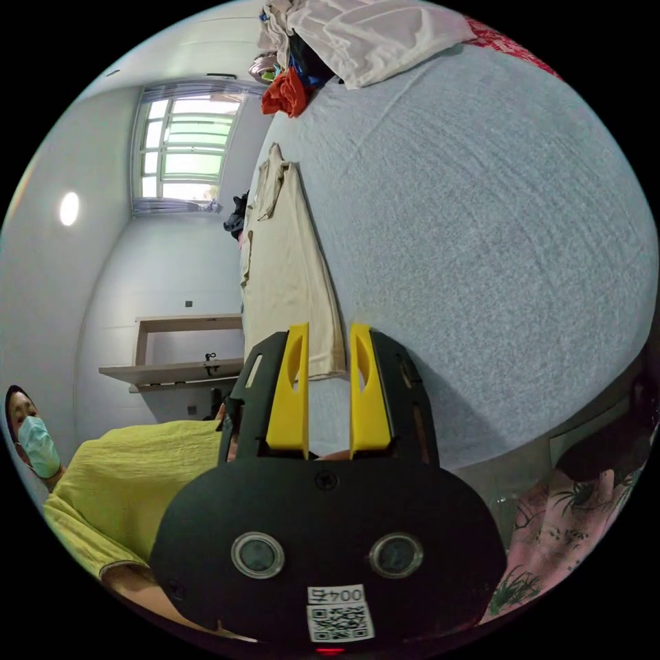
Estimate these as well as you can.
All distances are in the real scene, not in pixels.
The vector from the spot at column 188, row 410 to the spot at column 229, row 193 has a length of 459 cm.
The spot at column 210, row 375 lies at roughly 204 cm from the camera.
In this image, the depth of the spot at column 288, row 191 is roughly 35 cm.
The segment joining the spot at column 328, row 309 and the spot at column 201, row 358 has a length of 369 cm.
The camera is separated from the spot at column 201, row 358 by 304 cm.
The distance between the lens and the spot at column 328, row 309 is 26 cm.
Seen from the camera, the spot at column 188, row 410 lies at a depth of 226 cm.
